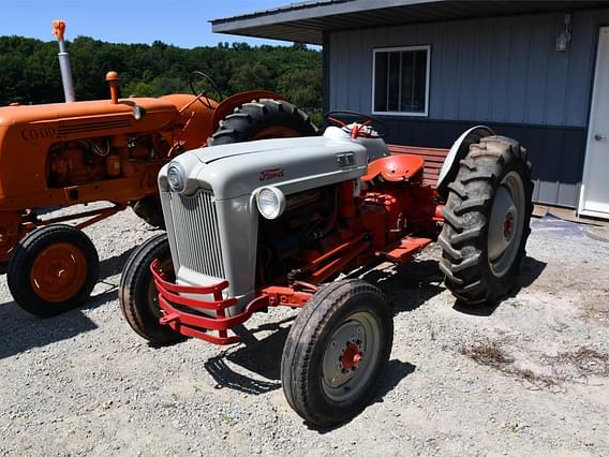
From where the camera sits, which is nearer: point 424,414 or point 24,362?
point 424,414

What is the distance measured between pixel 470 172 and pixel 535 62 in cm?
410

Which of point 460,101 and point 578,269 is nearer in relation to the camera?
point 578,269

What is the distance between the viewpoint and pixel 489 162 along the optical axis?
157 inches

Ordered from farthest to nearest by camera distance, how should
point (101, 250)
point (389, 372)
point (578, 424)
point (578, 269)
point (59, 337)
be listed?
point (101, 250) → point (578, 269) → point (59, 337) → point (389, 372) → point (578, 424)

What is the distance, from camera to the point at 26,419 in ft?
9.99

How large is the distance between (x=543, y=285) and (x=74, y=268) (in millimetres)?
3993

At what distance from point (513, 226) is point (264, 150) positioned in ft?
7.67

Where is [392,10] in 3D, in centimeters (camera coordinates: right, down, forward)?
(120, -296, 740)

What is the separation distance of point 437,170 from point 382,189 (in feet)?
5.10

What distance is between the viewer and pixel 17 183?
465 centimetres

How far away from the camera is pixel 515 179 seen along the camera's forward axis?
4.44 m

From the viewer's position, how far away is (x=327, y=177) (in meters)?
3.52

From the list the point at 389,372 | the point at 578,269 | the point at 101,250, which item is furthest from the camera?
the point at 101,250

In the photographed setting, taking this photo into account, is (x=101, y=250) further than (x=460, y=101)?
No

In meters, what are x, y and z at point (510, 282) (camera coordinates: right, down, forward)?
(1.68, 0.44, 4.43)

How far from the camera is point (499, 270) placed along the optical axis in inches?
175

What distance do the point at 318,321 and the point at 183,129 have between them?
399 cm

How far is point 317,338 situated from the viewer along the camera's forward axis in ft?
8.67

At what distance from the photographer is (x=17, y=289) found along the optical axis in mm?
4271

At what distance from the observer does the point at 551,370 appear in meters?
3.31

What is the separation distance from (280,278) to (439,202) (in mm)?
1969

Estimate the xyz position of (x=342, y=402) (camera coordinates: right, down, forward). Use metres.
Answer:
(0.20, 0.91, 2.86)
